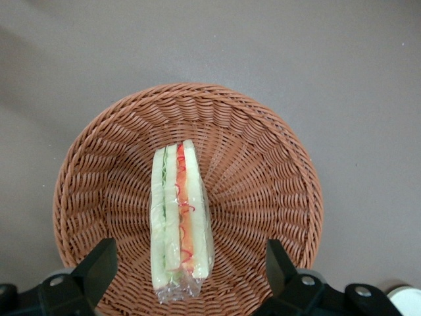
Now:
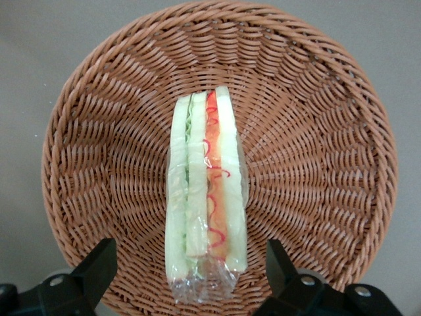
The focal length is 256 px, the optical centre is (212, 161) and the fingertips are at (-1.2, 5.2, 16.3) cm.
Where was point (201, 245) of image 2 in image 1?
[174, 262]
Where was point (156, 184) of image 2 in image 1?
[144, 217]
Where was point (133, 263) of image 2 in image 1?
[130, 283]
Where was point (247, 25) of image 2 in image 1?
[200, 98]
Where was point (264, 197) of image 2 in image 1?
[229, 220]
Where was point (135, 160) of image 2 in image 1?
[126, 199]
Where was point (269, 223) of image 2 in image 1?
[236, 240]
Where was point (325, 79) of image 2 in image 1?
[262, 130]
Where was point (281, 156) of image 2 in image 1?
[239, 187]
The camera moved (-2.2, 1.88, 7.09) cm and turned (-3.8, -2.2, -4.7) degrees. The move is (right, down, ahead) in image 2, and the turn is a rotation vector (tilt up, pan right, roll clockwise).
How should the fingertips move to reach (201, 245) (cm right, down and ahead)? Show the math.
Same point in image 1: (174, 262)
Lens distortion: small
Corrected for the turn = (174, 262) rotated by (3.8, 2.2, 4.7) degrees = (178, 239)
Disparity in x = 178 − 201 = -23 px
Pixels from centre = 178 − 212 = -34 px
Depth = (focal length × move right − pixels from centre × move ahead) / disparity = (256 × (-2.2) − (-34) × 7.09) / (-23) = (-563.2 − (-241.06)) / (-23) = -322.14 / (-23) = 14.0 cm
Right of the camera = (x − centre x) × depth / focal length = (201 − 212) × 14.0 / 256 = -0.6 cm
Down from the camera = (y − centre y) × depth / focal length = (245 − 161) × 14.0 / 256 = 4.6 cm
From the fingertips = (right, down, depth) − fingertips = (-0.6, 4.6, 14.0) − (-1.2, 5.2, 16.3) = (0.6, -0.6, -2.3) cm
Between the fingers? yes
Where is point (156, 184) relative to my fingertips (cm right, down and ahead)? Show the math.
Same point in image 1: (144, 217)
Lens distortion: small
Corrected for the turn = (144, 217) rotated by (3.8, 2.2, 4.7) degrees = (152, 194)
Disparity in y = 194 − 184 = 10 px
Pixels from centre = 194 − 161 = 33 px
Depth = (focal length × move down − pixels from centre × move ahead) / disparity = (256 × 1.88 − 33 × 7.09) / 10 = (481.28 − 233.97) / 10 = 247.31 / 10 = 24.7 cm
Right of the camera = (x − centre x) × depth / focal length = (156 − 212) × 24.7 / 256 = -5.4 cm
Down from the camera = (y − centre y) × depth / focal length = (184 − 161) × 24.7 / 256 = 2.2 cm
From the fingertips = (right, down, depth) − fingertips = (-5.4, 2.2, 24.7) − (-1.2, 5.2, 16.3) = (-4.2, -3.0, 8.4) cm
Between the fingers? no
